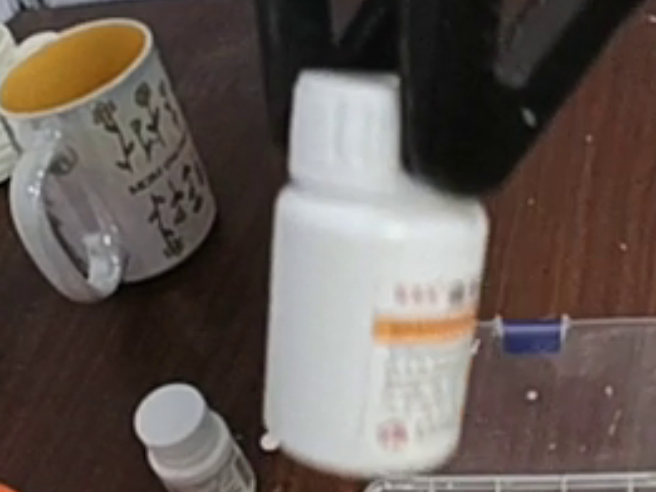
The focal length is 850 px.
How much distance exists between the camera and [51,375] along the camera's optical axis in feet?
1.38

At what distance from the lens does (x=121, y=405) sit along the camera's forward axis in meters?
0.40

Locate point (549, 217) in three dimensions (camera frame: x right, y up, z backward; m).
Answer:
(0.114, 0.015, -0.426)

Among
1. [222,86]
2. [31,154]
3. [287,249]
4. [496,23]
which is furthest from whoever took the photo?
[222,86]

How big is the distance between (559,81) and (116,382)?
1.101 feet

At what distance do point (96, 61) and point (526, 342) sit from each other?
0.868 feet

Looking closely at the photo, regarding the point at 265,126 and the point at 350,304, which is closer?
the point at 350,304

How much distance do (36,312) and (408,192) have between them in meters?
0.39

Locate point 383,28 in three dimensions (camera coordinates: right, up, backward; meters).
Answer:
(0.009, 0.037, -0.142)

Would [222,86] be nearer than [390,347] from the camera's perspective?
No

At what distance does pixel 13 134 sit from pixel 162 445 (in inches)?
7.12

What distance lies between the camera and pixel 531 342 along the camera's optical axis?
346 mm

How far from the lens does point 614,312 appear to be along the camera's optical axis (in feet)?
1.21

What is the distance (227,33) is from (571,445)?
0.44m

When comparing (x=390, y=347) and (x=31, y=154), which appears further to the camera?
(x=31, y=154)

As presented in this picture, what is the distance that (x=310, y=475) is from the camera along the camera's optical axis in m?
0.34

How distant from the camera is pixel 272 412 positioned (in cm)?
13.1

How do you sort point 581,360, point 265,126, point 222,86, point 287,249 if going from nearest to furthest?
point 287,249
point 581,360
point 265,126
point 222,86

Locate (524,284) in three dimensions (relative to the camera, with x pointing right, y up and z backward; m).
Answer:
(0.093, -0.018, -0.394)

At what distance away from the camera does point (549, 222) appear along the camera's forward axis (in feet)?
1.38

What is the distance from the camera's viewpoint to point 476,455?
0.33 meters

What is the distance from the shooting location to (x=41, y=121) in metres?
0.38

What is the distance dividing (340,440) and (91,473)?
0.917 feet
